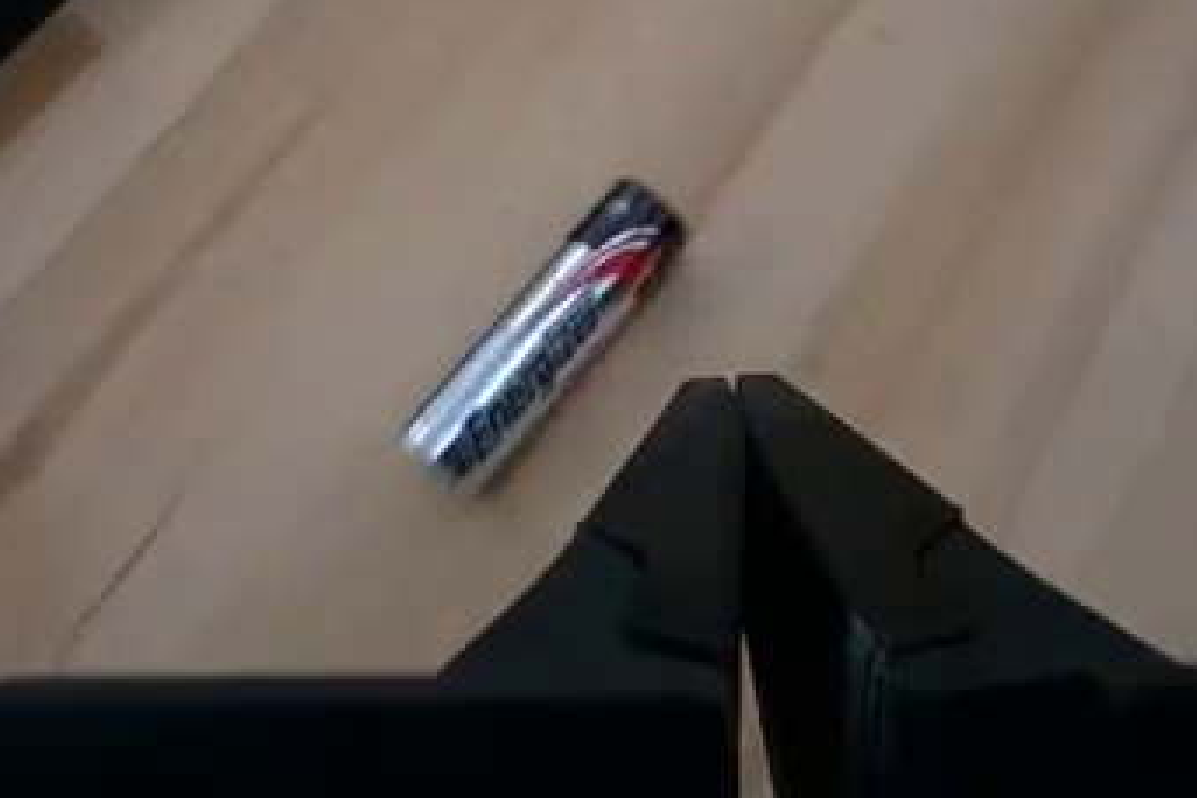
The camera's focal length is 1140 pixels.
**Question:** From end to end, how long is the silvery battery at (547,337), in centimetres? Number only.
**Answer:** 4.9

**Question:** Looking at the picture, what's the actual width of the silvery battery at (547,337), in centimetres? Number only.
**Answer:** 1.3

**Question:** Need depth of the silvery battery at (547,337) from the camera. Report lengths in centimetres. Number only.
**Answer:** 15.7

